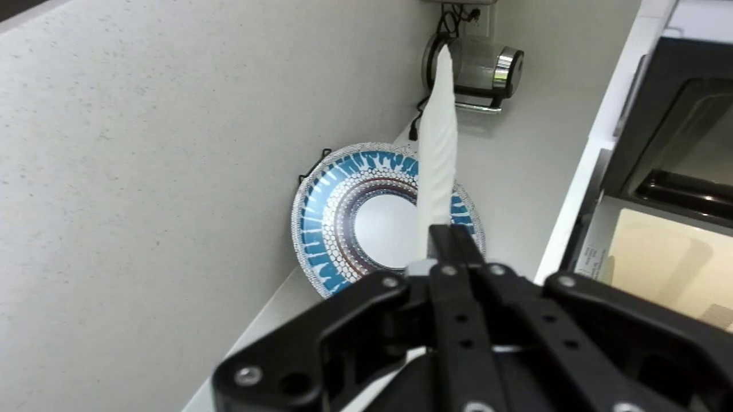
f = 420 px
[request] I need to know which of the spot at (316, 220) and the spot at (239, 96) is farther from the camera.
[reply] the spot at (316, 220)
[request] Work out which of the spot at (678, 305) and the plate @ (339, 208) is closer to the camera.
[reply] the spot at (678, 305)
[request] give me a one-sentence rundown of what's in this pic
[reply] A black gripper is near a white feather, with a round blue, white and silver patterned object, a glass container with a metal band, and a pale speckled surface in view.
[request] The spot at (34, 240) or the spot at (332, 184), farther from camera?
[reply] the spot at (332, 184)
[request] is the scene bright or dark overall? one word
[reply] Bright
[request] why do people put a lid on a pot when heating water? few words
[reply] To make it boil faster
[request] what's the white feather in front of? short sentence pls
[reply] It's in front of the round blue-and-white patterned object.
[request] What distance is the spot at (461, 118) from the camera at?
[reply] 124.0 centimetres
